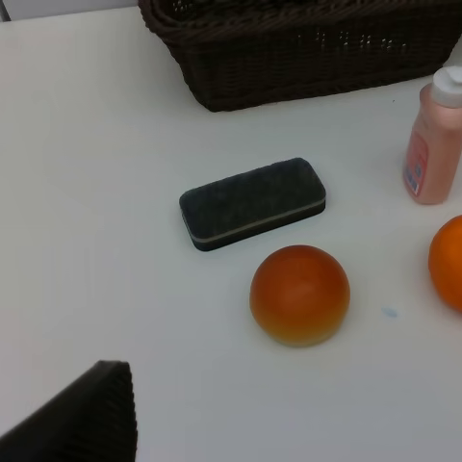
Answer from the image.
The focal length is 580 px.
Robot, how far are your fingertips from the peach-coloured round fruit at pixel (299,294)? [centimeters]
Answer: Around 21.4 cm.
